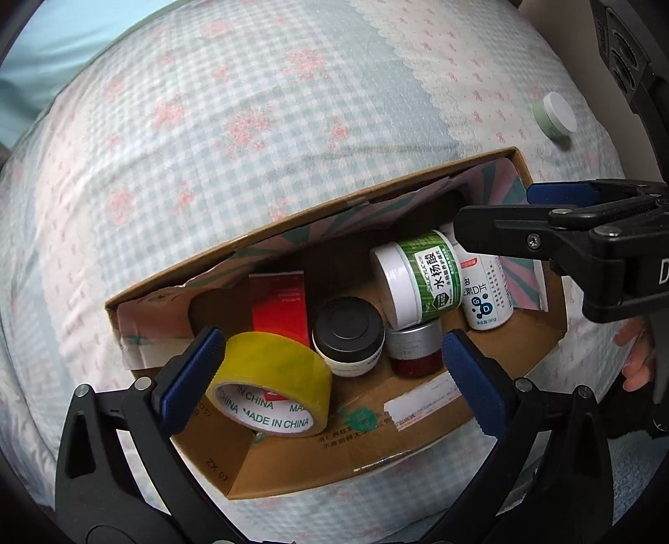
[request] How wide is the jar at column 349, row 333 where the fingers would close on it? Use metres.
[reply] 0.054 m
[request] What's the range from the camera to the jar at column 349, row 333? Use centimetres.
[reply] 18.3 cm
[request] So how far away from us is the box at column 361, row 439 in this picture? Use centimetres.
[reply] 15.7 cm
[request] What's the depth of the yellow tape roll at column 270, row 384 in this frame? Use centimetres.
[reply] 14.2 cm
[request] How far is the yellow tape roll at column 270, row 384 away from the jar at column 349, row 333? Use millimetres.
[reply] 69 mm
